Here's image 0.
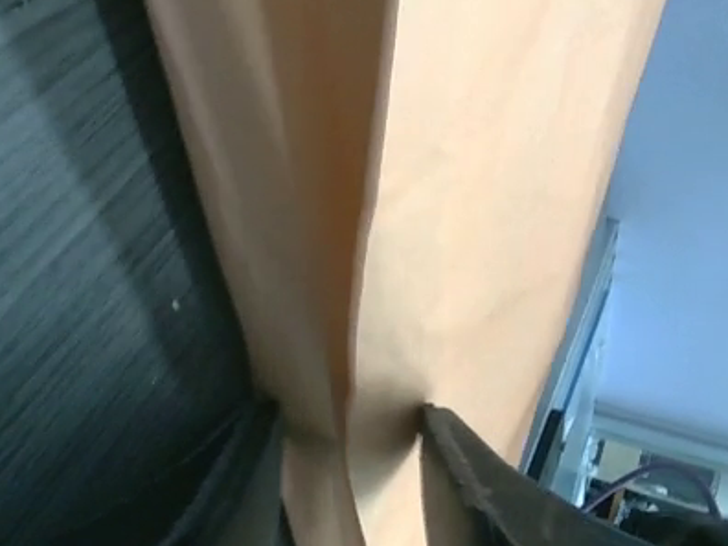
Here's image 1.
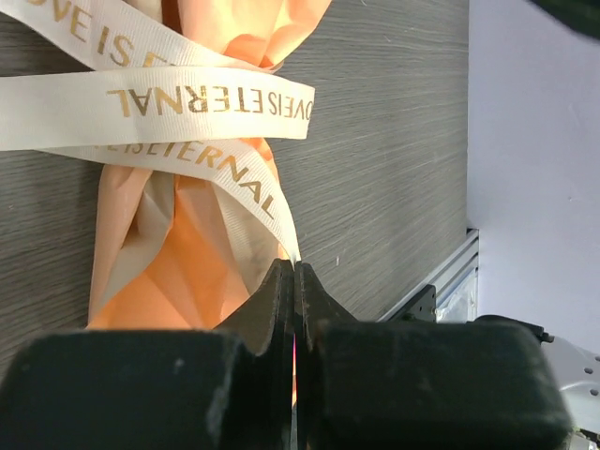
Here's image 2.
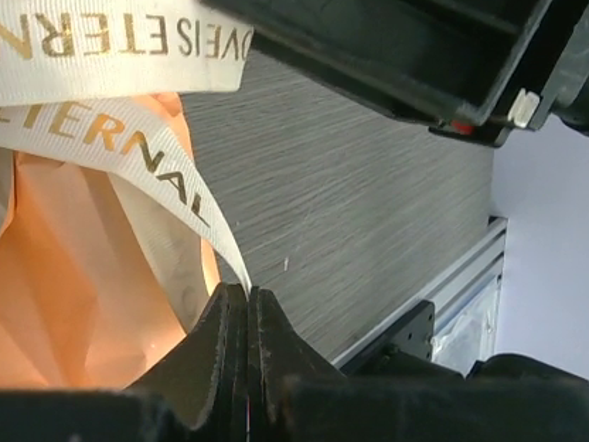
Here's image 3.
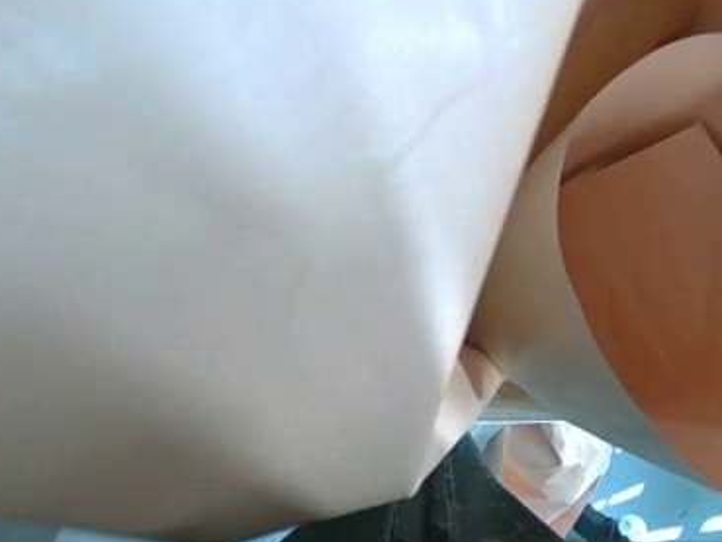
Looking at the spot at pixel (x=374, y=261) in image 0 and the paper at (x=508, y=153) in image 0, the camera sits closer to the spot at pixel (x=374, y=261) in image 0.
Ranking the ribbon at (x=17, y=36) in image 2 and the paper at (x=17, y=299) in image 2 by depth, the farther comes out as the paper.
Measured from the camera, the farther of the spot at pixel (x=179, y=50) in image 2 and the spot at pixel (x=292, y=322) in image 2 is the spot at pixel (x=292, y=322) in image 2.
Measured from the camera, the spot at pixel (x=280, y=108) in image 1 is 15 cm away.
